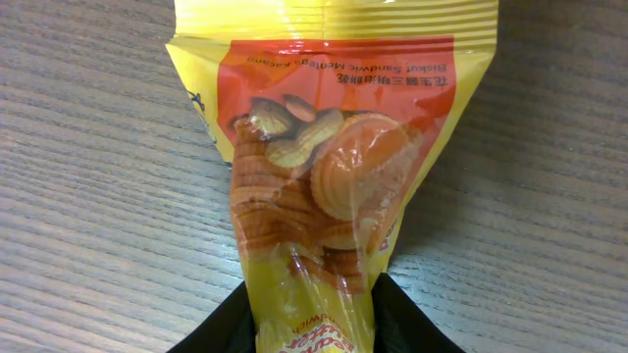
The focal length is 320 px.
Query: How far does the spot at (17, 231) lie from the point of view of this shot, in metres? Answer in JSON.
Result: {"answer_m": 0.109}
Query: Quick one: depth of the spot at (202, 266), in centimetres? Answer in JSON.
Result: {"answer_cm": 10.6}
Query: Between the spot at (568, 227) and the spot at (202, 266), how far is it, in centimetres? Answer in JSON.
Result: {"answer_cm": 11.2}
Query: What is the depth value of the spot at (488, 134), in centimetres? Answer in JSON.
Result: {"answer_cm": 8.3}
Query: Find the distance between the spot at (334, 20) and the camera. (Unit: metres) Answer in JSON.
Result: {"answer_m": 0.063}
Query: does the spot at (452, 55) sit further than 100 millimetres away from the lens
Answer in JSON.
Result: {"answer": false}
